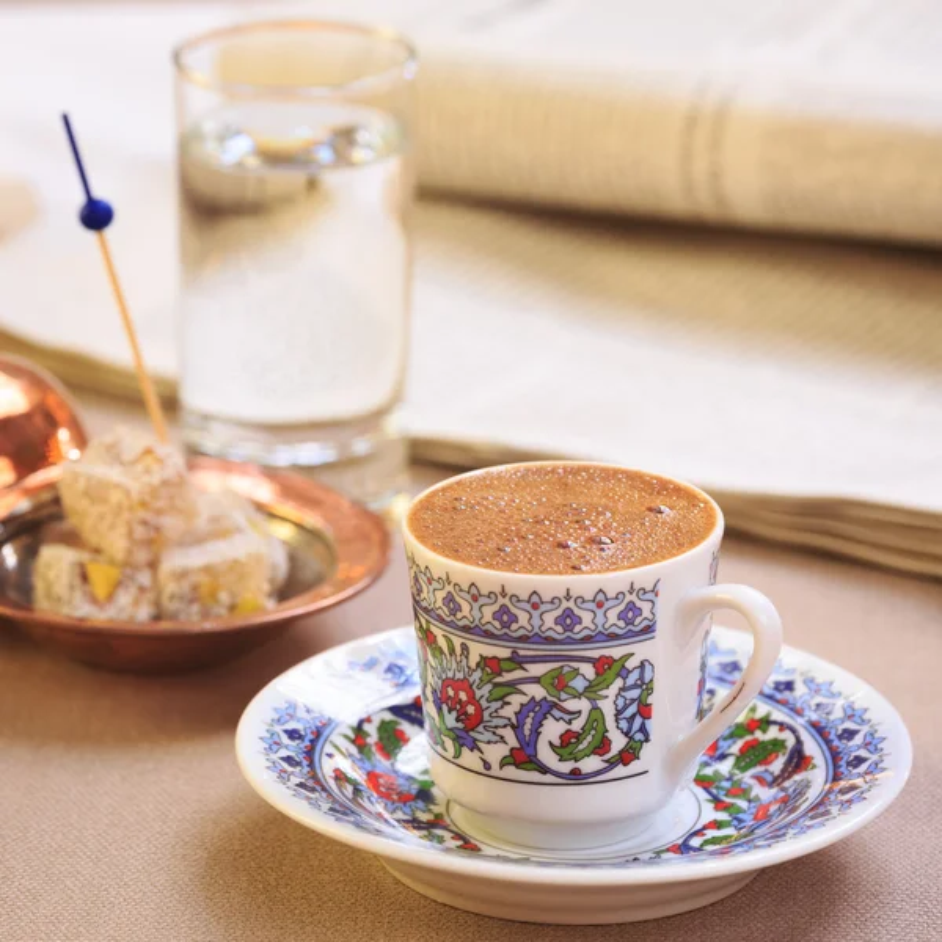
closest between the porcelain coffee cup and the turkish delight piece at <129, 498>:
The porcelain coffee cup.
farther from camera (the wooden toothpick vs the drinking glass):
The drinking glass.
measured distance the turkish delight piece at <129, 498> to the drinking glass at <295, 247>:
13 centimetres.
